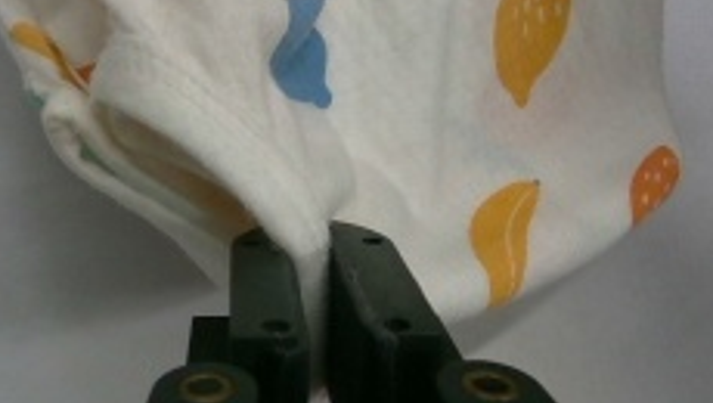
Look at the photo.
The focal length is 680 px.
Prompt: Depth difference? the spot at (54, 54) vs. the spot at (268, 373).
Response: I'd say 0.8 in.

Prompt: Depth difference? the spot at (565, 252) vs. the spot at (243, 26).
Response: I'd say 2.5 in.

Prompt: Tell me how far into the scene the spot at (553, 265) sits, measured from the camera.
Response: Around 6.2 in.

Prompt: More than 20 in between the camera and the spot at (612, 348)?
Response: No.

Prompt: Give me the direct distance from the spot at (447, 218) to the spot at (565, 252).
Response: I get 1.5 in.

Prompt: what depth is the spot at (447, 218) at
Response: About 5.5 in.

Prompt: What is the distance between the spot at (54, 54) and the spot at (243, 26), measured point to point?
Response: They're about 1.1 in apart.

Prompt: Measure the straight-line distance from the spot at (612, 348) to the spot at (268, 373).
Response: roughly 8.4 in

